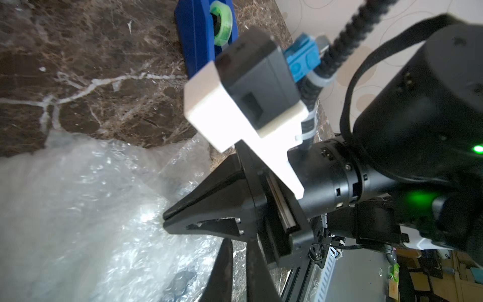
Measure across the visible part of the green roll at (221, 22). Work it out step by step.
Actual size ≈ 2.4 cm
Edges: (213, 24), (232, 21)
Size in the image = sqrt((232 - 213)^2 + (24 - 21)^2) = 19 px
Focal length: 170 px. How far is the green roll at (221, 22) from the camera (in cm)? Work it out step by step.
Depth = focal length * actual size / size in the image = 170 * 2.4 / 19 = 21.5 cm
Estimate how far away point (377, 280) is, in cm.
57.4
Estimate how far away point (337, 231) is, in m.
0.37
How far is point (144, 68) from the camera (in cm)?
21.2
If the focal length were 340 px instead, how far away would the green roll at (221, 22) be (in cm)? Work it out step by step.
Depth = focal length * actual size / size in the image = 340 * 2.4 / 19 = 42.9 cm
